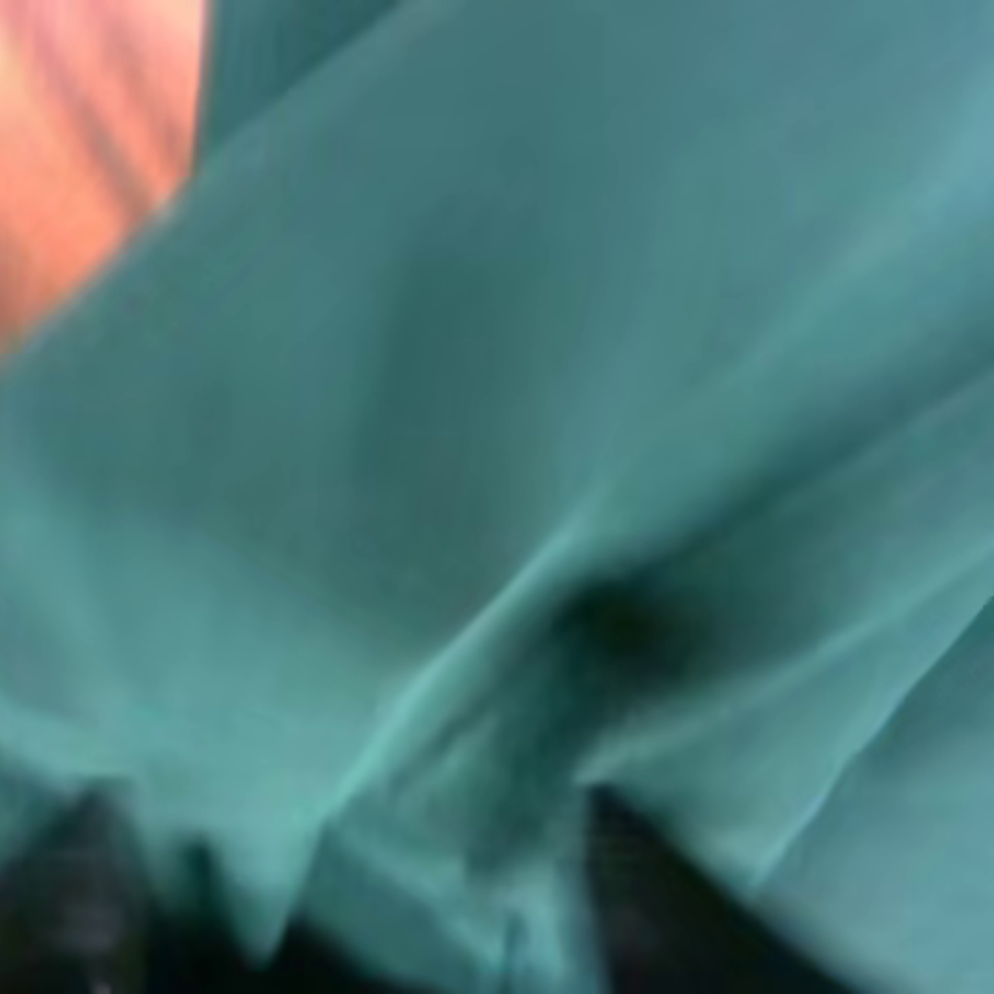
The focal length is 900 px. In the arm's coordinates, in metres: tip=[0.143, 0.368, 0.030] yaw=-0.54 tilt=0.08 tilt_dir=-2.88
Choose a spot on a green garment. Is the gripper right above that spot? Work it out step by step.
Green garment: at (630, 432)
Spot straight below the gripper: (376, 670)
Gap right in the image: about 0.029 m
Gap up in the image: about 0.034 m
Image right, in the arm's axes = (cos(yaw), sin(yaw)) = (cos(-0.54), sin(-0.54)) = (0.858, -0.514)
Image up, in the arm's axes = (-sin(yaw), cos(yaw)) = (0.514, 0.858)
Move = gap right * image right + gap up * image up = 0.029 * (0.858, -0.514) + 0.034 * (0.514, 0.858) = (0.042, 0.014) m
Target = tip + move = (0.143, 0.368) + (0.042, 0.014) = (0.185, 0.382) m
Length of the move = sqrt(0.042^2 + 0.014^2) = 0.044 m
Lined up (within 0.02 m)? 0.044 >= 0.02, so no
